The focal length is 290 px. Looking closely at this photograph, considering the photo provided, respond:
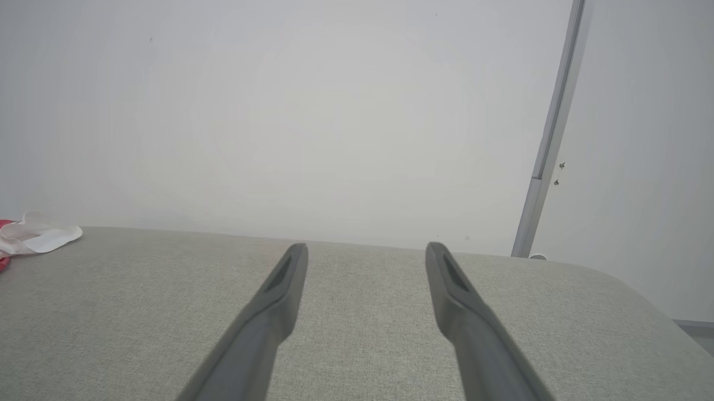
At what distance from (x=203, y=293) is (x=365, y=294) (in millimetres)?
194

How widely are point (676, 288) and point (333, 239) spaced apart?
888 millimetres

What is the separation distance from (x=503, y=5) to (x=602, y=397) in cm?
57.0

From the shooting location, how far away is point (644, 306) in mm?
358

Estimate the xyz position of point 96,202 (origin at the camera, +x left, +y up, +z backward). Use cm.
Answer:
(64.7, -0.6, -71.6)

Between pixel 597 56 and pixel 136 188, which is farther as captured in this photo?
pixel 136 188

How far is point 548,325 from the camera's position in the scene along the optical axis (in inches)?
12.29

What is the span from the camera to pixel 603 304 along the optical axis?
0.353 meters

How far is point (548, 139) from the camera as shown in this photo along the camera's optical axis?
23.87 inches

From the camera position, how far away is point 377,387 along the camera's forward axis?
24.4cm

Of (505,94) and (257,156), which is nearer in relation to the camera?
(505,94)

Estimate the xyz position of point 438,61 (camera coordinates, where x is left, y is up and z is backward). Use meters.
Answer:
(-0.152, 0.257, -0.537)

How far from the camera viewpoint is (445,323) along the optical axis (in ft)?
0.269

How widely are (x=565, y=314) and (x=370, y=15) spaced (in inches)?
21.53

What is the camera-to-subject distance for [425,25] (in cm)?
51.8

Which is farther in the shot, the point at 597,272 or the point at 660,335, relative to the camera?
the point at 597,272

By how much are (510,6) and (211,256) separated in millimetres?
643

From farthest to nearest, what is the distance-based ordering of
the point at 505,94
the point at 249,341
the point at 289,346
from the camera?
the point at 505,94 > the point at 289,346 > the point at 249,341

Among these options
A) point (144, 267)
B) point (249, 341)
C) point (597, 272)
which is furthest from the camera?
point (597, 272)

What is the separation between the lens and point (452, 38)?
1.709 ft

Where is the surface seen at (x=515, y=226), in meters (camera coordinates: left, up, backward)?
(-0.349, -0.057, -0.636)

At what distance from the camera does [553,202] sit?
2.197 ft

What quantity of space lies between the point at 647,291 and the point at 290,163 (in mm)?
951
